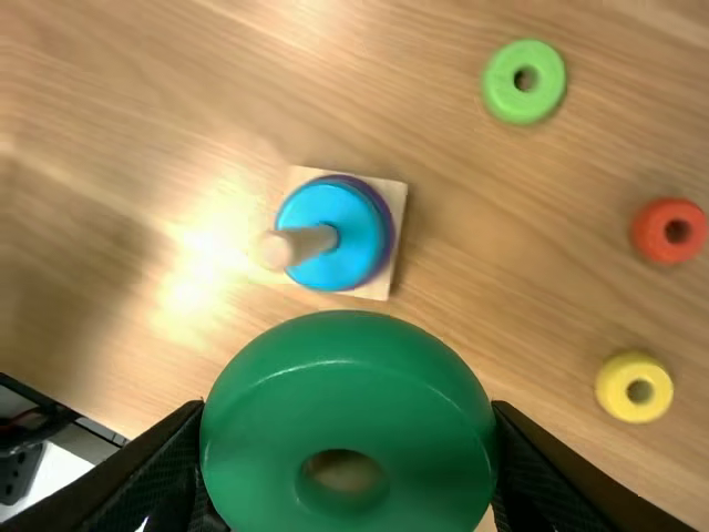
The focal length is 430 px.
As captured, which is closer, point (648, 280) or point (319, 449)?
point (319, 449)

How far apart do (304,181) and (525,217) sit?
0.524ft

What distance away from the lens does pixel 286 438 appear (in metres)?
0.078

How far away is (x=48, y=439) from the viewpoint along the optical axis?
37.4cm

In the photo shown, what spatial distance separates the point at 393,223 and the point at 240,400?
0.741 feet

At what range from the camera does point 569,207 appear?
0.303 meters

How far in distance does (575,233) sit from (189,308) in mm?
295

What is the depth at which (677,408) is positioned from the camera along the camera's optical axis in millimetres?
314

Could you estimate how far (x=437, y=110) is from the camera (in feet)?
0.995

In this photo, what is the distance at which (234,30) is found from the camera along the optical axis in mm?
309

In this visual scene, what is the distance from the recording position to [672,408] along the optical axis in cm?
31.5

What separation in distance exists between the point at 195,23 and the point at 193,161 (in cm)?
9.9

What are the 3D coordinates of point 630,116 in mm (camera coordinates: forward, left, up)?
(291, -194, 104)

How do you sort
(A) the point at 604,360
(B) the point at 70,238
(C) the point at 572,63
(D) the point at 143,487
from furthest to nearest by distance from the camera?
(B) the point at 70,238 > (A) the point at 604,360 > (C) the point at 572,63 > (D) the point at 143,487

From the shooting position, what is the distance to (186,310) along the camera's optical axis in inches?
13.42

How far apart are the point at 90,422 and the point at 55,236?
0.180m

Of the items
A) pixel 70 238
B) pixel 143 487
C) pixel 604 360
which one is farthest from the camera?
pixel 70 238

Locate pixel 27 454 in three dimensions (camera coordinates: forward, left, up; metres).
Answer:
(0.369, 0.278, -0.162)

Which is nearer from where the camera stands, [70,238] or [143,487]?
[143,487]

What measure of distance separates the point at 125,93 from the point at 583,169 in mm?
340

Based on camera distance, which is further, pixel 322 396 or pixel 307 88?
pixel 307 88

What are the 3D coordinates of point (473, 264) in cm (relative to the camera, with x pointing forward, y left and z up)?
(31.5, -9.2, 0.3)

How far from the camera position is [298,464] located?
79 mm
